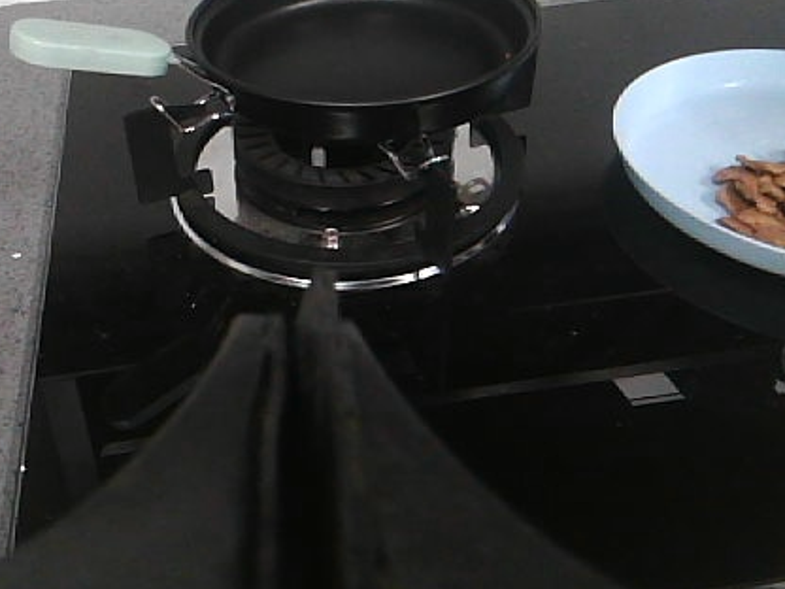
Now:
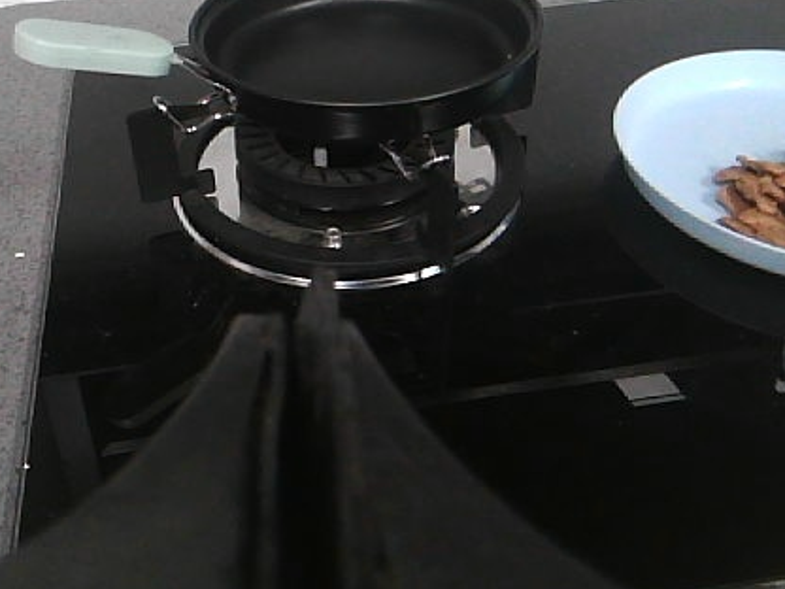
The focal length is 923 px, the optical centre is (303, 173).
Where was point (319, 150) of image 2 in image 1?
[317, 150]
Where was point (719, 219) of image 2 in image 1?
[718, 219]
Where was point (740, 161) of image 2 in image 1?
[739, 161]
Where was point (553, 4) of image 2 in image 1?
[552, 3]
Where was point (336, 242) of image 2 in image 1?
[335, 243]
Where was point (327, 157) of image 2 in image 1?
[325, 157]
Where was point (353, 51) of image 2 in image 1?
[352, 51]
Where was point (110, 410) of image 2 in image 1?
[107, 412]
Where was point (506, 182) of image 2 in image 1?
[505, 182]
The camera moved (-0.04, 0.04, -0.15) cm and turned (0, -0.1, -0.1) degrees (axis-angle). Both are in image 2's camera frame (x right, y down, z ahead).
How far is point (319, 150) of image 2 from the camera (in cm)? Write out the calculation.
Same point in image 1: (317, 150)
Lens distortion: small
With the camera's turn undone = (317, 150) rotated by (0, 0.1, 0.1) degrees = (319, 150)
Parallax in x = 319 − 319 = 0 px, too small to triangulate
Depth by eye ≈ 43.9 cm
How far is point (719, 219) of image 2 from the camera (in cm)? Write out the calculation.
Same point in image 1: (718, 219)
Lens distortion: small
With the camera's turn undone = (718, 219) rotated by (0, 0.1, 0.1) degrees = (720, 220)
Parallax in x = 720 − 719 = 1 px, too small to triangulate
Depth by eye ≈ 42.6 cm
